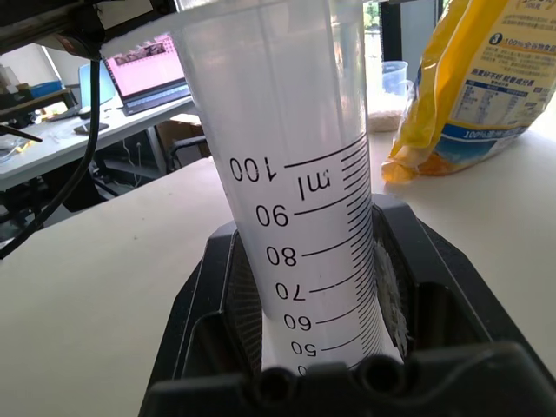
Is it the case that pixel x=452, y=398 lies farther from the camera than pixel x=533, y=74? (Y/N)
Answer:
N
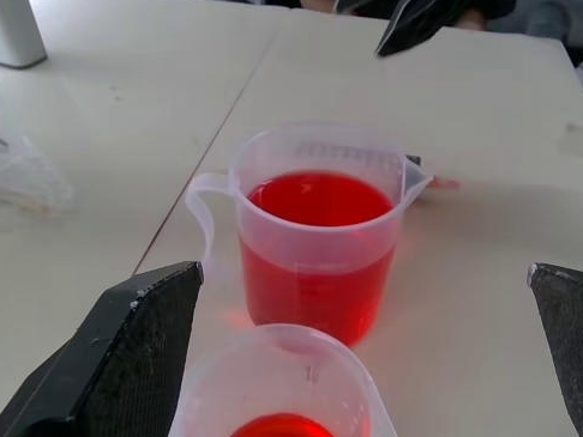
Is it the case that pixel x=256, y=234 lies farther from the camera than pixel x=342, y=352? (Y/N)
Answer:
Y
